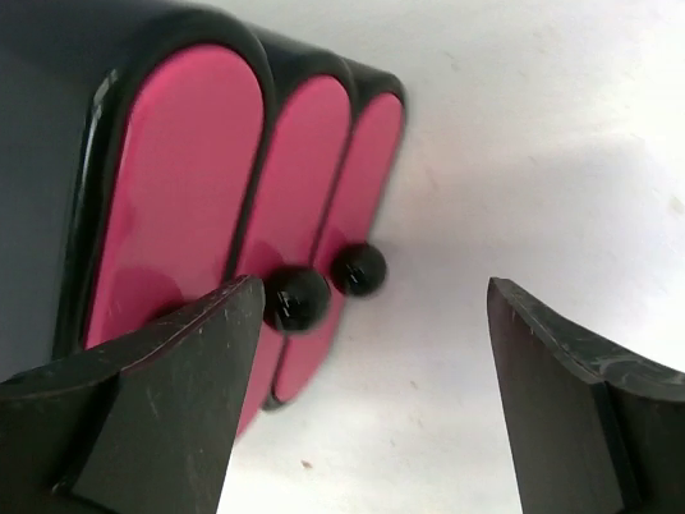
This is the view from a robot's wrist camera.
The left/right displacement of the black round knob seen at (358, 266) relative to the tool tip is 1.1 centimeters left.
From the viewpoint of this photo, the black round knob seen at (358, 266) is 25.8 centimeters away.
